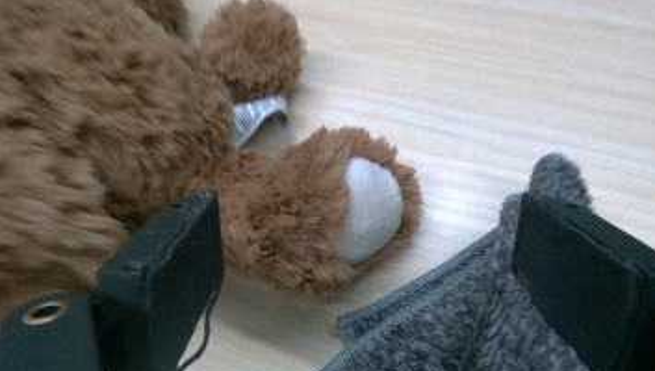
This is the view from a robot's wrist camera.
From the viewpoint of this photo, the cloth near (459, 355) is 6.4 inches away.
The camera's distance to the spot at (43, 153) is greater than its distance to the spot at (565, 229) by 2.5 inches.
Between the spot at (88, 264) and the spot at (427, 164), the lens is nearest to the spot at (88, 264).
The spot at (468, 156) appears at a camera distance of 9.0 inches.
Measured from the camera, the spot at (529, 321) is 5.4 inches away.
The actual distance between the cloth near (459, 355) and the spot at (88, 264) is close to 5.6 inches.
